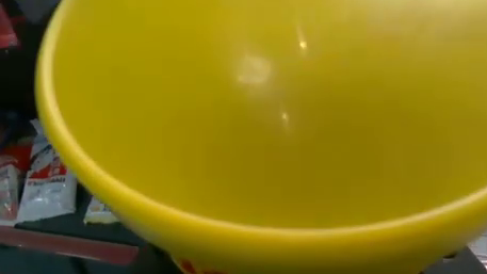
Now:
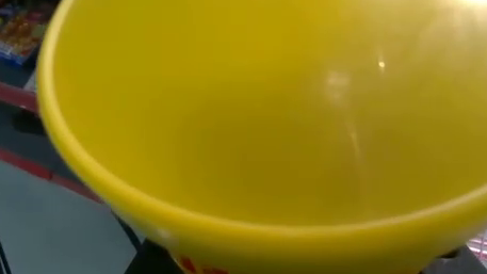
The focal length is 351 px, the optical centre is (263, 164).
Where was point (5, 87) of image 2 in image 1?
out of view
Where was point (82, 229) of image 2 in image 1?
out of view
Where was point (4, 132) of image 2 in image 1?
out of view
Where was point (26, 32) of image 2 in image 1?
out of view
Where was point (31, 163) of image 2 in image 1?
out of view
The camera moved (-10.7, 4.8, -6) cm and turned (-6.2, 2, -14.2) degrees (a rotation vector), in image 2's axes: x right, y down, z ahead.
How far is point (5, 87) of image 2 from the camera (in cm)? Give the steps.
In image 1: out of view, so can't triangulate
Depth ≈ 74.9 cm
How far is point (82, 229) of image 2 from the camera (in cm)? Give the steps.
In image 1: out of view, so can't triangulate
Depth ≈ 109.9 cm
